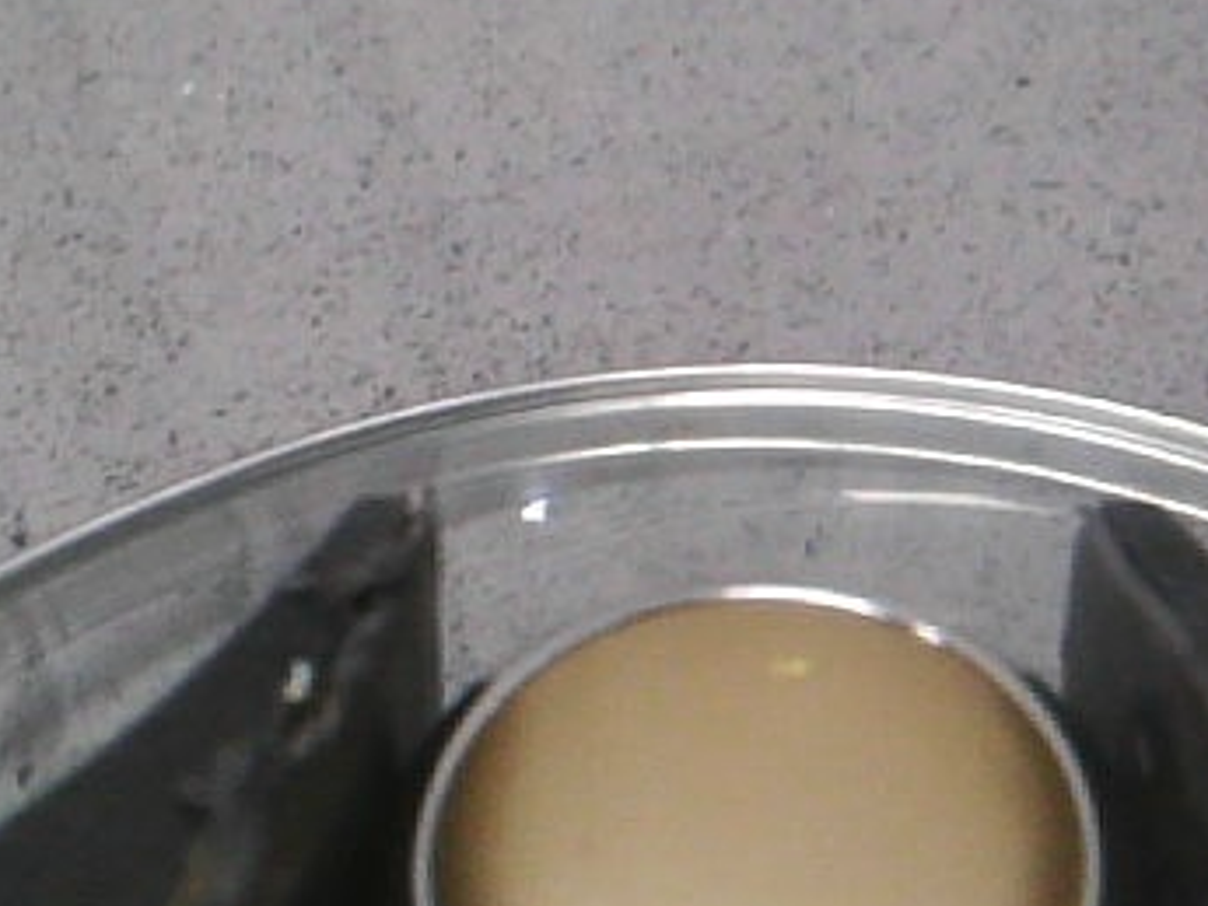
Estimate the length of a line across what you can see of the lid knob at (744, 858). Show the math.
Physical size ≈ 3.5 cm
Edges: (411, 858), (1111, 858)
Size in pixels = 1111 − 411 = 700 px
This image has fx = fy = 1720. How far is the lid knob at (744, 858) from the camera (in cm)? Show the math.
Depth = focal length × physical size / size in pixels = 1720 × 3.5 / 700 = 8.6 cm
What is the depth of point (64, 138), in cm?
32.9
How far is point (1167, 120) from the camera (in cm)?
30.4
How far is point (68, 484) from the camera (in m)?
0.249
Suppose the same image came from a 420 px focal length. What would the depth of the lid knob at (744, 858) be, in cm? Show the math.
Depth = focal length × physical size / size in pixels = 420 × 3.5 / 700 = 2.1 cm
